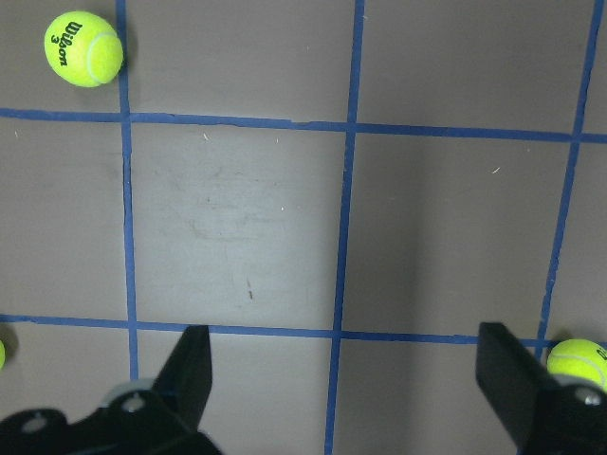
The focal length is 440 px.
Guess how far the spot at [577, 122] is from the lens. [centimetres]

Maybe 46.7 centimetres.

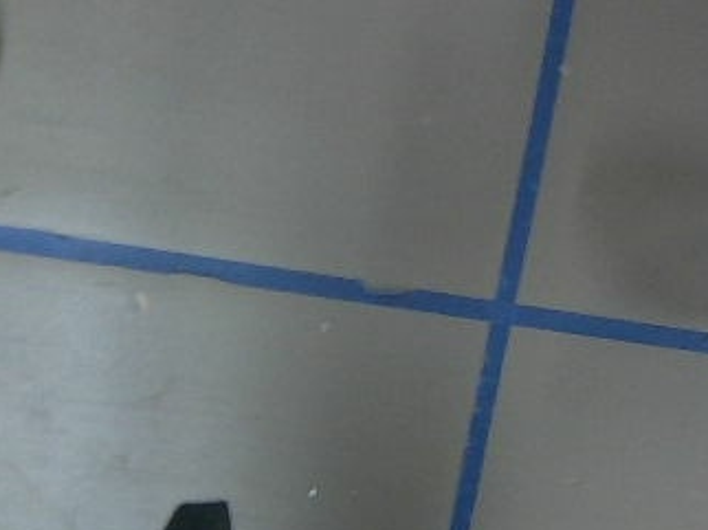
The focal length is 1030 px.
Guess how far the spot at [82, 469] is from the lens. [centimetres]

Maybe 44.9 centimetres.

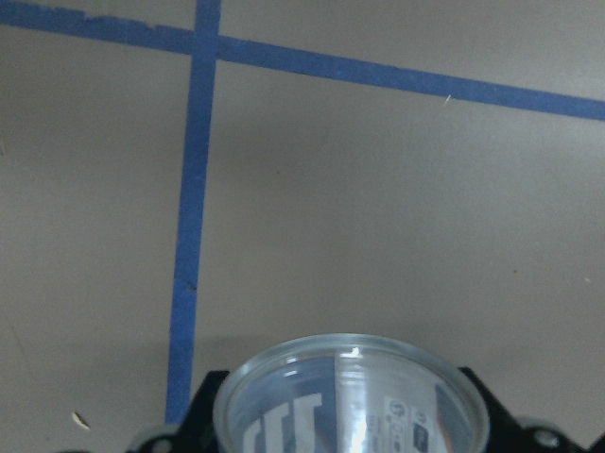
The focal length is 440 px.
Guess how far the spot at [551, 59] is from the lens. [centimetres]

Maybe 21.3 centimetres.

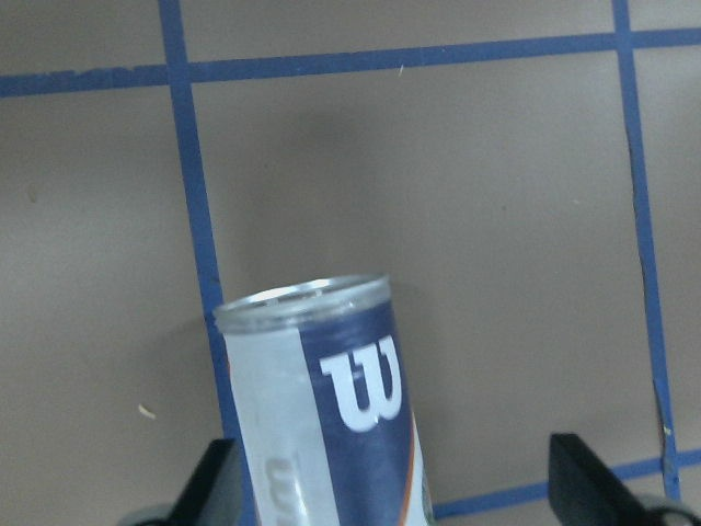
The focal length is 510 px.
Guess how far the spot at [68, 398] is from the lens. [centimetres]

Maybe 24.1 centimetres.

